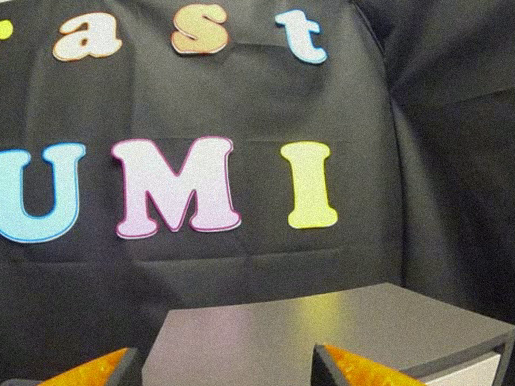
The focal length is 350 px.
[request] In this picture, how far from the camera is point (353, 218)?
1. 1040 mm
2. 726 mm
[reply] 1
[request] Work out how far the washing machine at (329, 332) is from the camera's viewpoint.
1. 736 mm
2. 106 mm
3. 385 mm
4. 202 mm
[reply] 3
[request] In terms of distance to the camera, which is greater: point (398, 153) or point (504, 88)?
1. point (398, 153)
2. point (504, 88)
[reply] 1
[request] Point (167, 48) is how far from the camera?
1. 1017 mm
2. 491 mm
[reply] 1
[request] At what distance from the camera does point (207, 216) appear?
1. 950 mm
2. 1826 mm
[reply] 1
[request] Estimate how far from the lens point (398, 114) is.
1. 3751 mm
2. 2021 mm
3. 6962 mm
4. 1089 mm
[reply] 4
